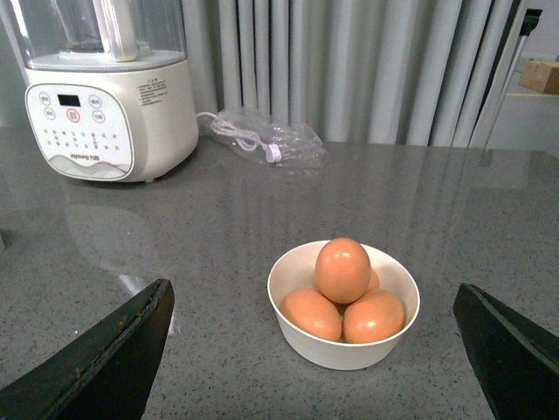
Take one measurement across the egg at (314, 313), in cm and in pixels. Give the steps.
Actual size: about 4.9 cm
Opposite edges: (286, 296), (340, 329)
Size in pixels = sqrt((340 - 286)^2 + (329 - 296)^2) = 63 px
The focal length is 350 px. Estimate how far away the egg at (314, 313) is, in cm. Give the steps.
Depth = focal length * actual size / size in pixels = 350 * 4.9 / 63 = 27.2 cm
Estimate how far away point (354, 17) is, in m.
0.60
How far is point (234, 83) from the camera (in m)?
0.66
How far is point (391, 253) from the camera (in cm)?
38.5
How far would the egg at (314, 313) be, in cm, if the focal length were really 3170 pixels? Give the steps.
Depth = focal length * actual size / size in pixels = 3170 * 4.9 / 63 = 246.6 cm
